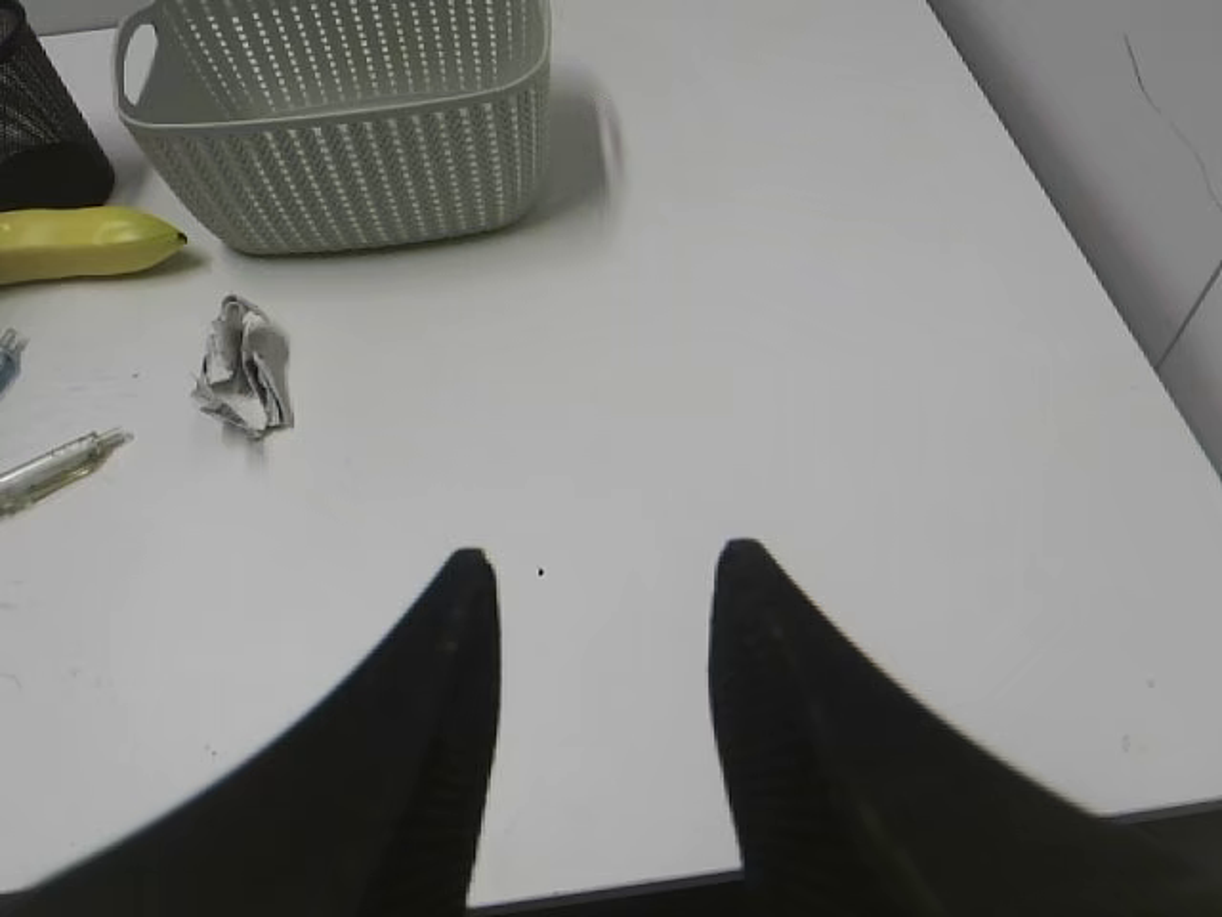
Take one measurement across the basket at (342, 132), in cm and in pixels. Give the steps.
Real size ≈ 18.8 cm
Opposite edges: (128, 128), (545, 128)
Size in the image = 545 - 128 = 417 px
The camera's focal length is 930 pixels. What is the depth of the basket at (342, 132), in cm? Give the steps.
Distance = focal length * real size / size in the image = 930 * 18.8 / 417 = 41.9 cm
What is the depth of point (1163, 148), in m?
0.44
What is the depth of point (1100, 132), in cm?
47.7
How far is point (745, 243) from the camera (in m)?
0.48
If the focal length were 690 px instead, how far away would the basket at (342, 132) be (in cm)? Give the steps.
Distance = focal length * real size / size in the image = 690 * 18.8 / 417 = 31.1 cm
